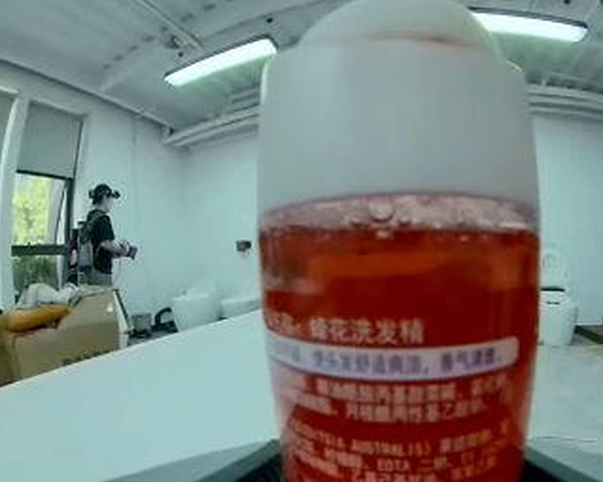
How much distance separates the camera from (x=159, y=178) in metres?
3.814

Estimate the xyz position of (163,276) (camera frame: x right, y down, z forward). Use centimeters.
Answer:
(-176.8, 39.4, 369.2)

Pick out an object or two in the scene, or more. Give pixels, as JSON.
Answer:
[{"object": "bottle", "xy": [396, 401]}]

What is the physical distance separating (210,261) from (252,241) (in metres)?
0.695

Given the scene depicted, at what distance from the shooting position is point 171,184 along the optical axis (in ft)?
13.006

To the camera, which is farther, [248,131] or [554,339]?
[248,131]

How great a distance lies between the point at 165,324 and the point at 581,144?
209.63 inches

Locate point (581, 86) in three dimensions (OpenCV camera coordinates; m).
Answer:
(2.742, -1.924, 2.075)

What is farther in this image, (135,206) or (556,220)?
(135,206)

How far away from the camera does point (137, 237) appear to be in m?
3.460

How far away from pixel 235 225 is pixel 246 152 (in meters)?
0.932

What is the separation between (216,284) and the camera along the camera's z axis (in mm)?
3851

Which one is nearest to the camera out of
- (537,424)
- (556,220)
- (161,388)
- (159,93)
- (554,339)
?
(161,388)

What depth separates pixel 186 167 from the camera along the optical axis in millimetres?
4194

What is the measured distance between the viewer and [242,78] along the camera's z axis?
10.417 feet

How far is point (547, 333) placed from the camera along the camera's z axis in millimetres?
1795

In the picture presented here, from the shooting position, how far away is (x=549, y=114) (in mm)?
2378

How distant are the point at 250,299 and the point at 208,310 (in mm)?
681
